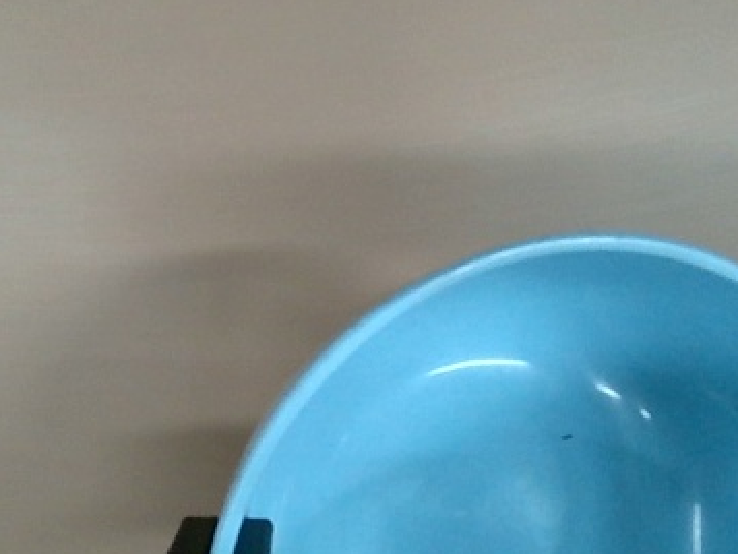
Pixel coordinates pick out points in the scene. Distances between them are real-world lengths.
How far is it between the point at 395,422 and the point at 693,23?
0.526 feet

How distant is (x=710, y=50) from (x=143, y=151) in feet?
0.561

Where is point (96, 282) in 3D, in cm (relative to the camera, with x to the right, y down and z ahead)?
(-7.8, 0.1, 22.3)

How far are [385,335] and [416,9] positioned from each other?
0.117m

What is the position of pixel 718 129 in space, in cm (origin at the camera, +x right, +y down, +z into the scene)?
(10.4, -4.5, 25.7)

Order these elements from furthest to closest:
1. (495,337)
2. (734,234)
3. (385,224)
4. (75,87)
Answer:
(734,234) → (385,224) → (75,87) → (495,337)

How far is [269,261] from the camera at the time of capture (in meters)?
0.233

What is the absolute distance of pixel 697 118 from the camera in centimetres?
25.5

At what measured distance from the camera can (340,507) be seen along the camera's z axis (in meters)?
0.172

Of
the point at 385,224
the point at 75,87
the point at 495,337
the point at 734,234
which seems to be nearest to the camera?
the point at 495,337

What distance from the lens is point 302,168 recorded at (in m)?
0.233

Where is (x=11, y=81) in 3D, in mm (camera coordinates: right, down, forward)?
(-100, -55, 214)

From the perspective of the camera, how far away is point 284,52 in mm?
229

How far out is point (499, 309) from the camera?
16.5 centimetres

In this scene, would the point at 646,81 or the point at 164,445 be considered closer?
the point at 164,445

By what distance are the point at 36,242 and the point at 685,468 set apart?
0.175m

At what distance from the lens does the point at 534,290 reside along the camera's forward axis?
0.530 ft

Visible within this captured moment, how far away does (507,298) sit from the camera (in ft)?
0.533

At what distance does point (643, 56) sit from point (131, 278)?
6.49 inches

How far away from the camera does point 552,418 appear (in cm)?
18.1

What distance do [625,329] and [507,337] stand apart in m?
0.023

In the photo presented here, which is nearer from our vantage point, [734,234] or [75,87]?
[75,87]

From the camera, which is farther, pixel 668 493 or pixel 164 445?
pixel 164 445
